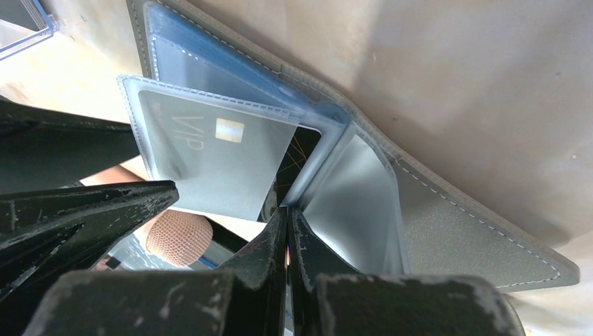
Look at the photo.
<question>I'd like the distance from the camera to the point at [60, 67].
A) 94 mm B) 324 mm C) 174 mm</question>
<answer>C) 174 mm</answer>
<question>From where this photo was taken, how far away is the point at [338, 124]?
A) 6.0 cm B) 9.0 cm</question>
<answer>B) 9.0 cm</answer>
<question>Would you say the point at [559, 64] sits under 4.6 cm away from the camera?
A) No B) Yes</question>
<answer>A) No</answer>
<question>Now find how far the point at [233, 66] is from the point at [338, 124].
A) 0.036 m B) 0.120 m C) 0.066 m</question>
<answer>A) 0.036 m</answer>
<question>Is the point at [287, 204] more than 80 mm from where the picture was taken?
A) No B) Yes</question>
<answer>B) Yes</answer>
